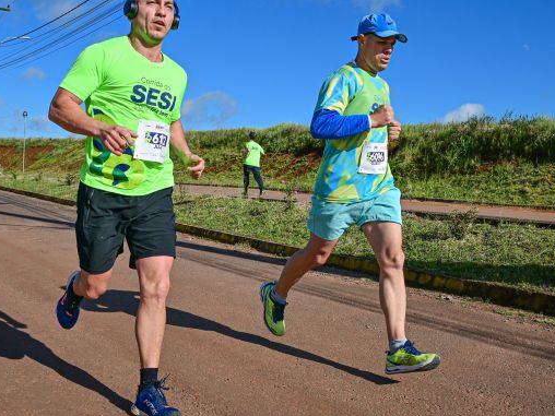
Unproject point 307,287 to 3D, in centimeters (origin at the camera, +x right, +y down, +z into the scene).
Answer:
(31, 81, 617)

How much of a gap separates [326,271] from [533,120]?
54.8 feet

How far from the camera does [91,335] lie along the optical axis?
4.09 m

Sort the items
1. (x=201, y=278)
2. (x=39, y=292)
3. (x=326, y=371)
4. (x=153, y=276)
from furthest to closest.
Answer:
(x=201, y=278), (x=39, y=292), (x=326, y=371), (x=153, y=276)

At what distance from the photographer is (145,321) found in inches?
116

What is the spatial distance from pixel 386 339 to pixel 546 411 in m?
1.37

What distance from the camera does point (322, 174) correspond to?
152 inches

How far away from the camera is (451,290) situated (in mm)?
6158

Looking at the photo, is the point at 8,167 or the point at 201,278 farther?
the point at 8,167

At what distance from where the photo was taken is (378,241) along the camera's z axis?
3.68 m

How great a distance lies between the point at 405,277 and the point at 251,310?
87.6 inches

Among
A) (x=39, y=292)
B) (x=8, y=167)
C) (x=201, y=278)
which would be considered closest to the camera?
(x=39, y=292)

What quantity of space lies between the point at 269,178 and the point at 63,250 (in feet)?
67.8

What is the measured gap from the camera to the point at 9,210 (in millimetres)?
14376

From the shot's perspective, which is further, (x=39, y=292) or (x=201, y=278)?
(x=201, y=278)

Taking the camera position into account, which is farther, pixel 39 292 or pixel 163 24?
pixel 39 292

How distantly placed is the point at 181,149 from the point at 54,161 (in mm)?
56717

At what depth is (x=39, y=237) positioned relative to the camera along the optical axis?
30.6 feet

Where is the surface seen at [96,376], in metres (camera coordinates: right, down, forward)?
(-1.01, 0.94, 3.33)

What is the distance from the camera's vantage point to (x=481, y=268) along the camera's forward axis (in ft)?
22.0

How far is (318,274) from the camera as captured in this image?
23.2 feet

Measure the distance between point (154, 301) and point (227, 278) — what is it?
11.7 feet

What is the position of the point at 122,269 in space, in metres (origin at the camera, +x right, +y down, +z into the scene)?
(-1.75, 0.69, 6.75)
